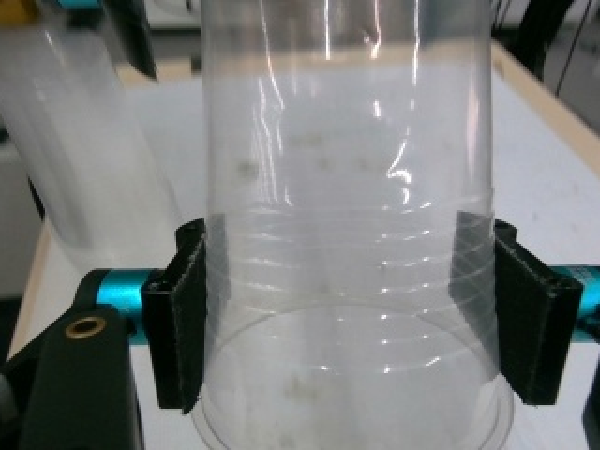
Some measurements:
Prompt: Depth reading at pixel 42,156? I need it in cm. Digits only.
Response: 17.6

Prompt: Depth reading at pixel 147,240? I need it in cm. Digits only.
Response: 22.5

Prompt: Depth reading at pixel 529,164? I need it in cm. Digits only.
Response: 40.8

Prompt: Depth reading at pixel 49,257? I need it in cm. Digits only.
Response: 31.9

